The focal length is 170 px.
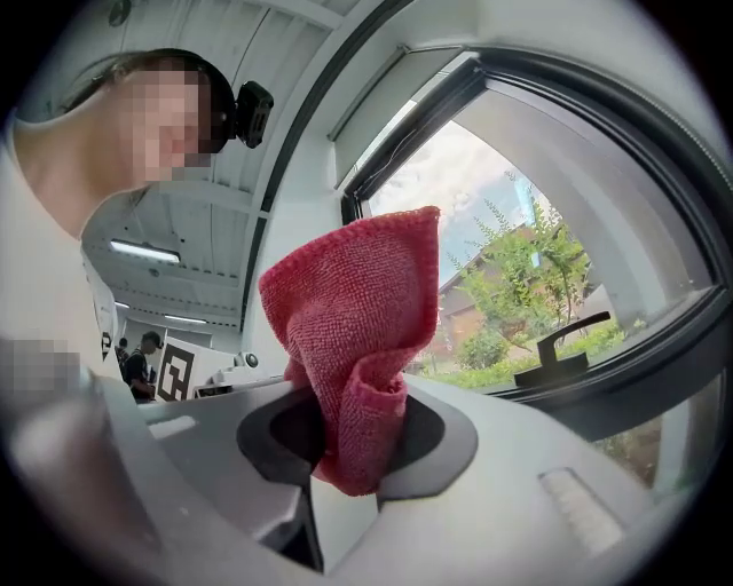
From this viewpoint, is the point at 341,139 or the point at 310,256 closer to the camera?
the point at 310,256

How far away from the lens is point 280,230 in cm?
43.5

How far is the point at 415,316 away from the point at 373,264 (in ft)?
0.093

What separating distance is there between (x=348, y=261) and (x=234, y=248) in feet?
9.528

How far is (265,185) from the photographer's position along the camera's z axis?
1.303m

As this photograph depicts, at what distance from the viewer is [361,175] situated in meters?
0.610

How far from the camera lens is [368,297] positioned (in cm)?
7.0

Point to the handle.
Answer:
(550, 353)

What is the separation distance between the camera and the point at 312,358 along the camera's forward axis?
6.8 centimetres

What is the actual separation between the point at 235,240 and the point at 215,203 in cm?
82.6

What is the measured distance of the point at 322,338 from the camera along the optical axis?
0.224 ft

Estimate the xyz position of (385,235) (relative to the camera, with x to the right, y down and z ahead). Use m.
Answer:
(0.008, -0.023, 0.071)

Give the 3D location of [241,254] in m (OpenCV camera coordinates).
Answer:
(-1.907, -0.544, 2.295)

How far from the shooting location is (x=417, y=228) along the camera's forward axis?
73 mm

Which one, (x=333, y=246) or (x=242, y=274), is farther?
(x=242, y=274)

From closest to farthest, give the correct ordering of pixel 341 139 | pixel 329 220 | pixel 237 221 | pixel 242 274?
pixel 329 220
pixel 341 139
pixel 237 221
pixel 242 274

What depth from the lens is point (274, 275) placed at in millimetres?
75

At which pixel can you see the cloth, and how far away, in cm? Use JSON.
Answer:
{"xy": [355, 332], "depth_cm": 6.8}

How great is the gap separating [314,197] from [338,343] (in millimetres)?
659
